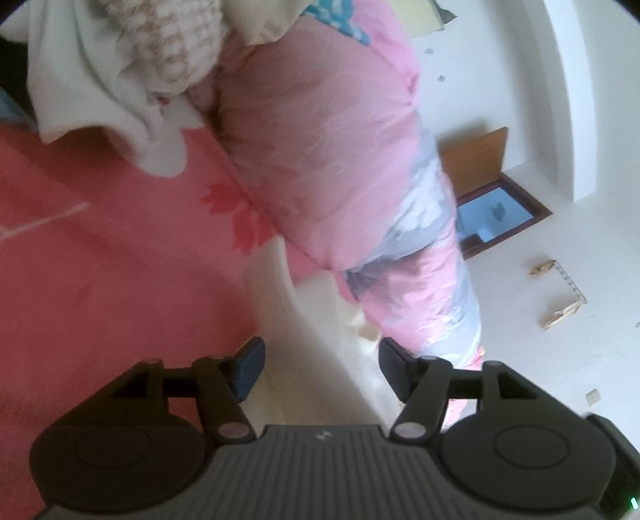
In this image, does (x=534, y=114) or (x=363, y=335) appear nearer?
(x=363, y=335)

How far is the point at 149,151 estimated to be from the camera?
190 millimetres

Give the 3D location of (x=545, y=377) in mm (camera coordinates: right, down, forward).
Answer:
(1361, 623, 1336)

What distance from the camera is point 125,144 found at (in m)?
0.134

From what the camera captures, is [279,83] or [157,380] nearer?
[157,380]

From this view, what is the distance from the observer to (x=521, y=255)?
6.419 ft

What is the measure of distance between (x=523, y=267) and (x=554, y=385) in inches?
37.43

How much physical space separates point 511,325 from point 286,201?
1926mm

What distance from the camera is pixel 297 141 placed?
29.2 cm

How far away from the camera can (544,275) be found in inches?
68.24

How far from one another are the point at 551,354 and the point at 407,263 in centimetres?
162.5

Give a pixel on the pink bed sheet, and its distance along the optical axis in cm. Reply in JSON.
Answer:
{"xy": [100, 280], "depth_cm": 11.3}

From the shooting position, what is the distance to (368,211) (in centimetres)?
39.2

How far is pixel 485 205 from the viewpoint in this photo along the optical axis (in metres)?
2.656

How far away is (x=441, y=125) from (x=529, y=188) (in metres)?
1.090

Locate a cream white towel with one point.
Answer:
(320, 315)

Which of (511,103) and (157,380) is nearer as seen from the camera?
(157,380)

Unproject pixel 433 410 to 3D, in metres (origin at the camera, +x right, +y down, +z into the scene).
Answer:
(0.029, 0.036, 0.068)

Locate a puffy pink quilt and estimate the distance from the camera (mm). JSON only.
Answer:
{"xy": [320, 140], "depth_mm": 294}

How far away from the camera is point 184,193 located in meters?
0.225
